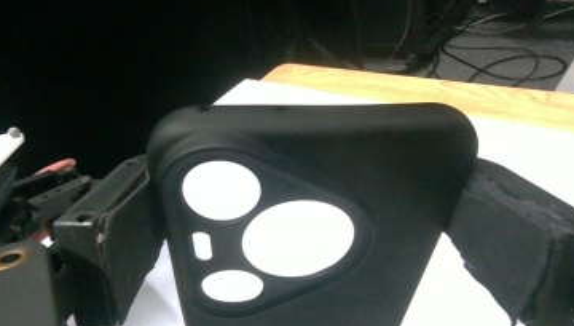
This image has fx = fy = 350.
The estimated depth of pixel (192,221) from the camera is 0.08 m.
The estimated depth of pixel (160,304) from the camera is 0.32 m.
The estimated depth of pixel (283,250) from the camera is 0.09 m.
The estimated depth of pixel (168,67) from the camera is 1.13 m.
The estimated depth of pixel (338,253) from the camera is 0.09 m.
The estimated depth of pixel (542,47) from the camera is 1.50 m.
